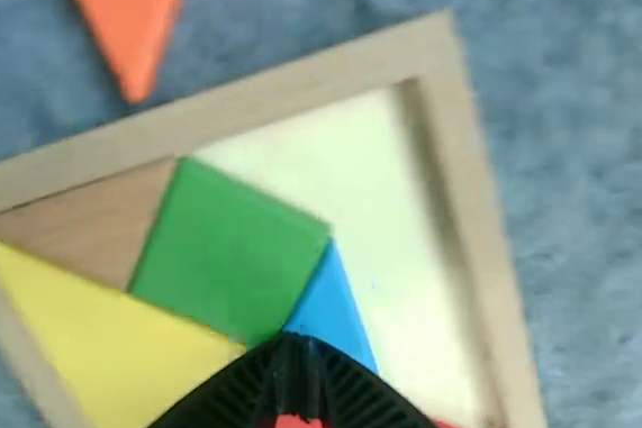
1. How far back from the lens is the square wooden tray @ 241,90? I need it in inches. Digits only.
3.8
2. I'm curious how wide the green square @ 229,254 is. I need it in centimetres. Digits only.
3.5
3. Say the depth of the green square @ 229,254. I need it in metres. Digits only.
0.109
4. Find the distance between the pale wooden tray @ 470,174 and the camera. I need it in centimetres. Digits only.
10.6
